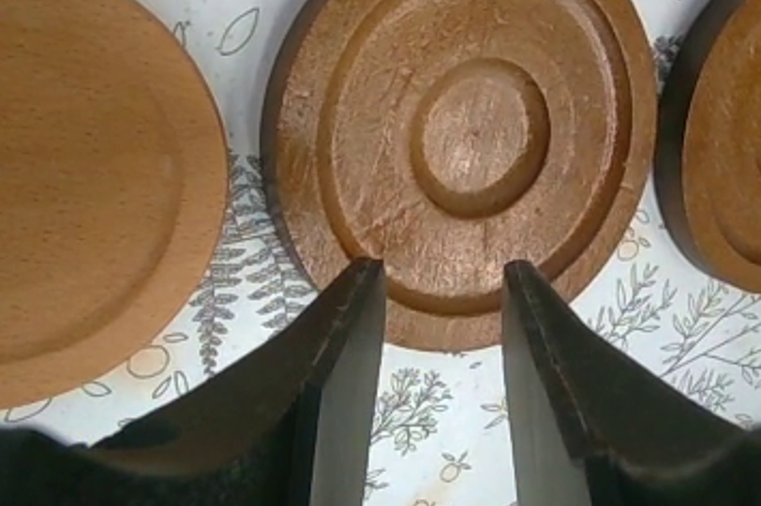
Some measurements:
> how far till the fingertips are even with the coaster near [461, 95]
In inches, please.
2.5
